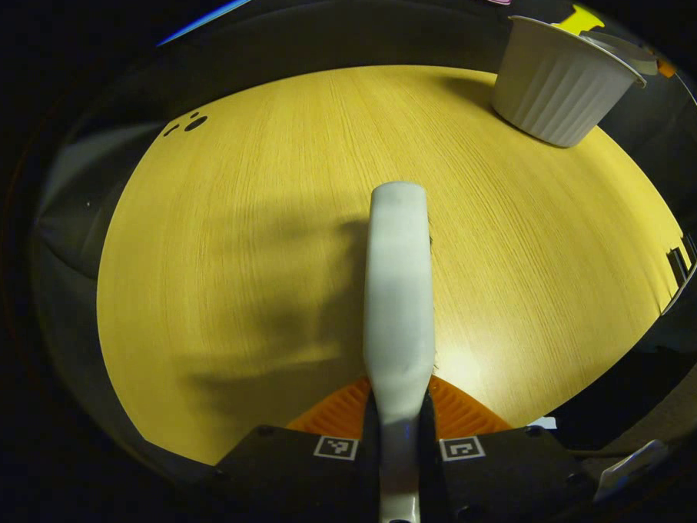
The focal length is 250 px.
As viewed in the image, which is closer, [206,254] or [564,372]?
[564,372]

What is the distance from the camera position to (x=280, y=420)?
150 millimetres

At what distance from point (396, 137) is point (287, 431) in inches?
11.93

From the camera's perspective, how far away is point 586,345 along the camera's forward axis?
0.437 feet

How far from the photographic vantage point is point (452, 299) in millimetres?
170

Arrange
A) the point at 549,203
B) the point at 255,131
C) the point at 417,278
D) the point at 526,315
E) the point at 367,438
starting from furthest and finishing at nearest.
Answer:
1. the point at 255,131
2. the point at 549,203
3. the point at 526,315
4. the point at 417,278
5. the point at 367,438

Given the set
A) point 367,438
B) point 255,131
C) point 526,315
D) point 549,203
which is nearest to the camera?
point 367,438

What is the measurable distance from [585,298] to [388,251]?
0.210 m

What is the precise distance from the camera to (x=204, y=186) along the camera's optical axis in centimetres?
24.7

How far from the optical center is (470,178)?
0.701 ft

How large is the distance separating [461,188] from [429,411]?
213 mm

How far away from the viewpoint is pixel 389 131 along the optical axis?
0.251 meters

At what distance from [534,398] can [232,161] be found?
1.379 ft

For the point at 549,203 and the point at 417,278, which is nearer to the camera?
the point at 417,278

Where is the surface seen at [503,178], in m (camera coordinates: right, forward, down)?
(0.162, 0.211, -0.104)

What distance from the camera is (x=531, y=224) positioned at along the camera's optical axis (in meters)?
0.187

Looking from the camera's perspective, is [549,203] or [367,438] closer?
[367,438]

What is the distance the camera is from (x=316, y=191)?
8.77 inches

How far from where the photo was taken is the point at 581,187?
0.656ft

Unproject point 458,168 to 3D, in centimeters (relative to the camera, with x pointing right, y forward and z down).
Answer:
(11.0, 22.0, -11.3)

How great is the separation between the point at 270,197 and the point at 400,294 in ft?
0.579

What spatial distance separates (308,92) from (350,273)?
1.177 ft

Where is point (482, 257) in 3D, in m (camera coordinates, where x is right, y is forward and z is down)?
(0.110, 0.181, -0.004)
